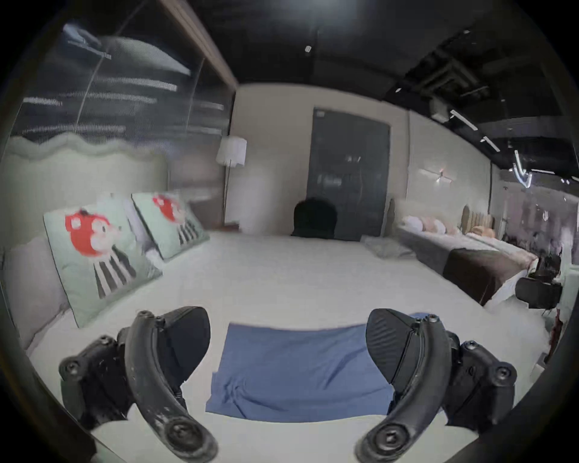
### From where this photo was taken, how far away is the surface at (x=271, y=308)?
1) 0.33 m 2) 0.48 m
2

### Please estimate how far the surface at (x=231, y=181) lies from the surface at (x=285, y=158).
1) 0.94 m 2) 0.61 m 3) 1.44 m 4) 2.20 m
1

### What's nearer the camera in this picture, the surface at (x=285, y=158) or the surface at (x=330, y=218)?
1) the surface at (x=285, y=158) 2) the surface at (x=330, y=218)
2

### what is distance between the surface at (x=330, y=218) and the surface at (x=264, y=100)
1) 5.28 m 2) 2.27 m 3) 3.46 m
2

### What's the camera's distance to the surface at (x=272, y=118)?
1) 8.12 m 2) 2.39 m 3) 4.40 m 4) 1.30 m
2

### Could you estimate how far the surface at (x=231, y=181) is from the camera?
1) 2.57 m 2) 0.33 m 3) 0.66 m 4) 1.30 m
1

